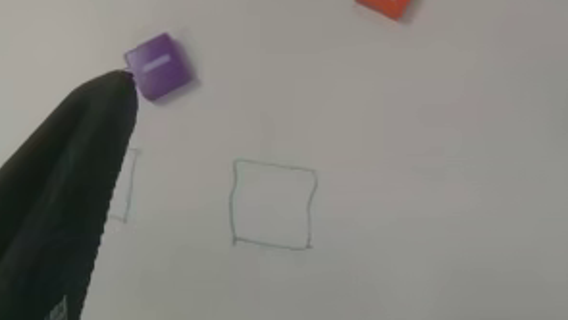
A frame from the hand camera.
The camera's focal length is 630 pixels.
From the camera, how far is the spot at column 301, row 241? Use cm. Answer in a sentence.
The range from the camera to the spot at column 301, row 241 is 37cm.
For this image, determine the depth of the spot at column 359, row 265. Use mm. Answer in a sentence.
The camera sees the spot at column 359, row 265 at a depth of 372mm.
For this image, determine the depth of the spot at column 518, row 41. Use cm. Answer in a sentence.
The camera is separated from the spot at column 518, row 41 by 38cm.
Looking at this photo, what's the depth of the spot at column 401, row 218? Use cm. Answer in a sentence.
Relative to the camera, the spot at column 401, row 218 sits at a depth of 37cm.
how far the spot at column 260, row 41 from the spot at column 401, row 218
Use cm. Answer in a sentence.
The distance of the spot at column 260, row 41 from the spot at column 401, row 218 is about 14cm.
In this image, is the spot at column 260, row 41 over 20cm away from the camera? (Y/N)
Y
